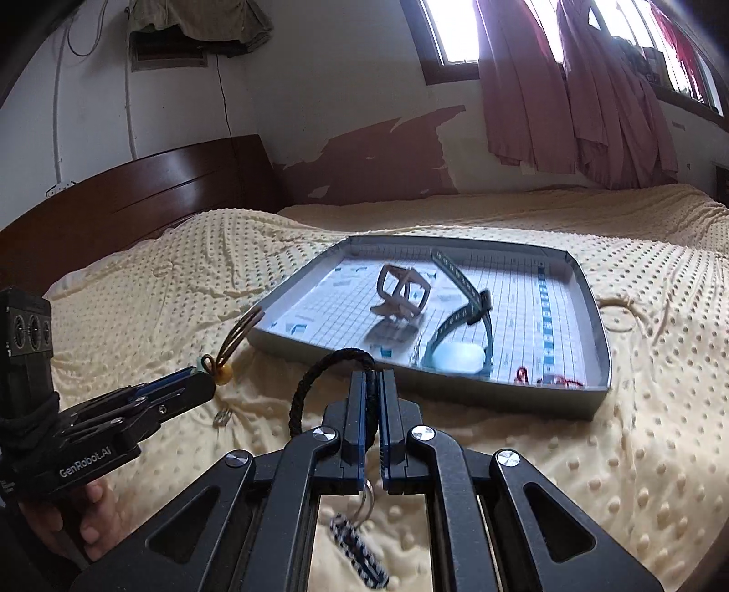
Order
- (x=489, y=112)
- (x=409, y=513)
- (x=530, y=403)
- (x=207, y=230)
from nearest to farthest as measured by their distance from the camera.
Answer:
(x=409, y=513) < (x=530, y=403) < (x=207, y=230) < (x=489, y=112)

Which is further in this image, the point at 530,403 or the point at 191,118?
the point at 191,118

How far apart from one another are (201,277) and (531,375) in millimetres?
553

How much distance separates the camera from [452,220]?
83.8 cm

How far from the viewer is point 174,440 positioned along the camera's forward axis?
19.2 centimetres

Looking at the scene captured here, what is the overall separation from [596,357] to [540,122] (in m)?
0.965

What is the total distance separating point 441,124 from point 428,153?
14.0cm

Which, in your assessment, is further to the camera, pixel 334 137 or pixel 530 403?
pixel 334 137

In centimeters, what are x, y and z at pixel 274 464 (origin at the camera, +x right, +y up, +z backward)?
(-2.5, -4.3, -6.6)

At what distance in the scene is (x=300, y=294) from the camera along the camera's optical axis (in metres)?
0.367

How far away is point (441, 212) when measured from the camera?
2.972 feet

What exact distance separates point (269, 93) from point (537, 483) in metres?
1.598

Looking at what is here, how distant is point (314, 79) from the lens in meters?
0.960

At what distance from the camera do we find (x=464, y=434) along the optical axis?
6.12 inches

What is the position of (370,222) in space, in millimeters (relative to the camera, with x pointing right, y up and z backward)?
(14, 292, -932)

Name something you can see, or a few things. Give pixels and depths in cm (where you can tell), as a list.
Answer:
- shallow grey tray (456, 387): 17.6 cm
- tan wooden ring stand (403, 292)
- black braided hair tie (312, 375)
- black-and-white patterned key strap (360, 551)
- teal-strapped watch (460, 355): 20.8 cm
- dark wooden headboard (137, 196): 65.8 cm

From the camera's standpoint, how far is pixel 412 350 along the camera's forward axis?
0.807 ft

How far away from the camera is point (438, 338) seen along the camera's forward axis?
0.659 feet
